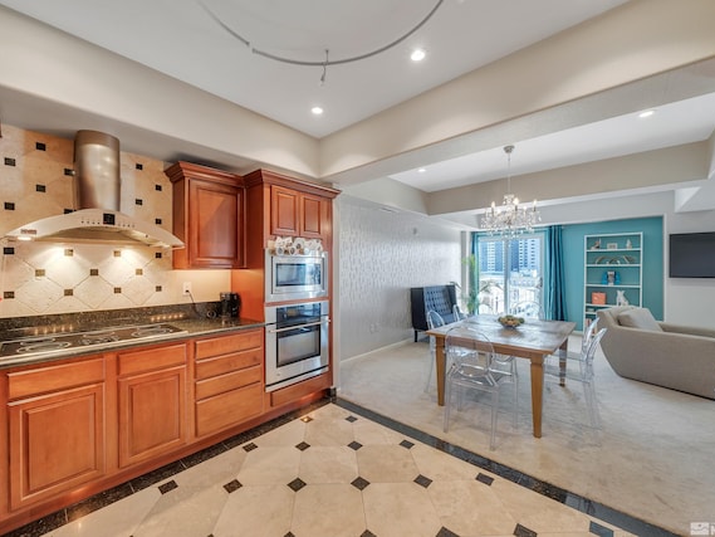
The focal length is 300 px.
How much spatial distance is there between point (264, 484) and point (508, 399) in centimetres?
264

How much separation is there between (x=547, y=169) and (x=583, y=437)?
352cm

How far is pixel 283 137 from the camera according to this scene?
287cm

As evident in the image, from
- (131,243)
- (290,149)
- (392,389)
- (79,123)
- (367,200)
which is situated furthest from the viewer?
(367,200)

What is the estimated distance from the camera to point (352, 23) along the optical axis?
5.75 ft

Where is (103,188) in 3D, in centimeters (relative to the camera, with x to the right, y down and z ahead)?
(-182, -57, 202)

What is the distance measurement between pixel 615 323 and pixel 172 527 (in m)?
5.07

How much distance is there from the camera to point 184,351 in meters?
2.16

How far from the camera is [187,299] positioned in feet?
9.15

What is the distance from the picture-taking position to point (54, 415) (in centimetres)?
163

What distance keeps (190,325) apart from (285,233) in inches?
46.4

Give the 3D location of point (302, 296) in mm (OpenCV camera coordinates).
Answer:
(-577, 281, 2999)

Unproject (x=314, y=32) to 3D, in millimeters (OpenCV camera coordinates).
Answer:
(-270, -1437, 1805)

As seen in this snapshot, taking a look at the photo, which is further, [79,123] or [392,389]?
[392,389]

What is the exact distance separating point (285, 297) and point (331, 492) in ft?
5.20

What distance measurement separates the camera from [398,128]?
8.61 feet

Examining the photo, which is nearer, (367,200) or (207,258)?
(207,258)

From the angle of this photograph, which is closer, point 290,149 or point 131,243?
point 131,243

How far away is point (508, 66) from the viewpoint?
2083 mm

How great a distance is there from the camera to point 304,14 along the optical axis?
1673 millimetres

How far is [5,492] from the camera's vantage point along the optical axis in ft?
4.88

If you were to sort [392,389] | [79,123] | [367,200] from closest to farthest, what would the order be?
[79,123] → [392,389] → [367,200]

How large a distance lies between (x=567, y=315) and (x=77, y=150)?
7.93 m
